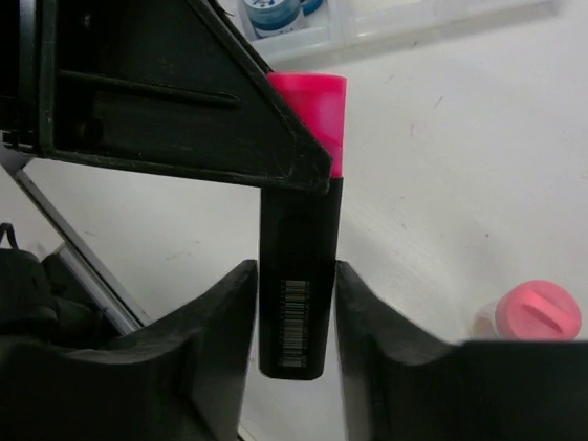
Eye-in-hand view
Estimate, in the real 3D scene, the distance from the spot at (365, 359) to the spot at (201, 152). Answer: roughly 0.082 m
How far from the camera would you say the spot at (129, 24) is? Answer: roughly 0.120 m
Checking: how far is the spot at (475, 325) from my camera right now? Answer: roughly 0.353 m
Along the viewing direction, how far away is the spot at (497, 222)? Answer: roughly 0.382 m
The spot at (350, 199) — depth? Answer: roughly 0.425 m
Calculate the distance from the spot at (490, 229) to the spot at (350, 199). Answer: roughly 0.138 m
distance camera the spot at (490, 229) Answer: roughly 0.381 m
